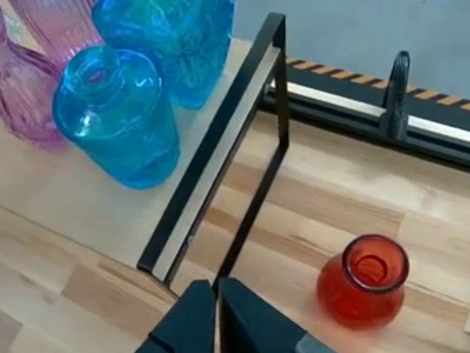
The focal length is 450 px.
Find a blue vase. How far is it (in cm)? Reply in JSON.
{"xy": [112, 108], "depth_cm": 24.5}
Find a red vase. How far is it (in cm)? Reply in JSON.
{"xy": [360, 284], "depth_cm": 30.6}
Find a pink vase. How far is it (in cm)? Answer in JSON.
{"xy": [22, 75], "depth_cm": 29.3}
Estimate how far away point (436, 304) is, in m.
0.380
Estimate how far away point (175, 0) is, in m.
0.248
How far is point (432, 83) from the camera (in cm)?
136.5
